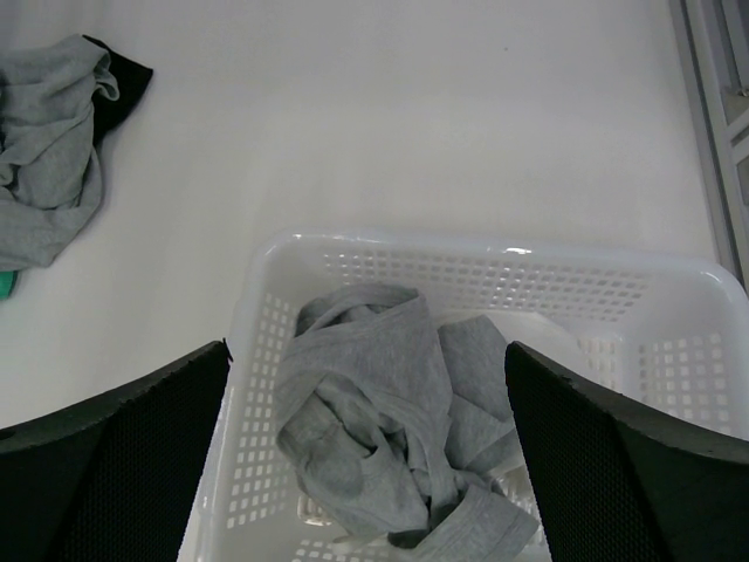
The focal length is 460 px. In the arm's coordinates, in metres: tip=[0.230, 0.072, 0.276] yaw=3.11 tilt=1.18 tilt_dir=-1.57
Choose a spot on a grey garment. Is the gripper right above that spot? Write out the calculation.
Grey garment: at (50, 176)
Where the gripper would land: (380, 387)
Offset right in the picture ≈ -0.324 m
Offset up in the picture ≈ 0.206 m
Picture right, in the arm's axes = (cos(yaw), sin(yaw)) = (cos(3.11), sin(3.11)) = (-1.000, 0.032)
Picture up, in the arm's axes = (-sin(yaw), cos(yaw)) = (-0.032, -1.000)
Move = offset right × picture right + offset up × picture up = -0.324 × (-1.000, 0.032) + 0.206 × (-0.032, -1.000) = (0.317, -0.216) m
Goal = tip + move = (0.230, 0.072) + (0.317, -0.216) = (0.547, -0.144) m
Length of the move = √(0.317² + (-0.216)²) = 0.384 m
Lined up (within 0.02 m)? 0.384 ≥ 0.02, so no
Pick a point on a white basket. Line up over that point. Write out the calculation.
White basket: at (659, 322)
Where the gripper would land: (380, 387)
Offset right in the picture ≈ 0.219 m
Offset up in the picture ≈ 0.057 m
Picture right, in the arm's axes = (cos(yaw), sin(yaw)) = (cos(3.11), sin(3.11)) = (-1.000, 0.032)
Picture up, in the arm's axes = (-sin(yaw), cos(yaw)) = (-0.032, -1.000)
Move = offset right × picture right + offset up × picture up = 0.219 × (-1.000, 0.032) + 0.057 × (-0.032, -1.000) = (-0.221, -0.050) m
Goal = tip + move = (0.230, 0.072) + (-0.221, -0.050) = (0.009, 0.022) m
Length of the move = √((-0.221)² + (-0.050)²) = 0.227 m
Lined up to begin with (within 0.02 m)? 0.227 ≥ 0.02, so no
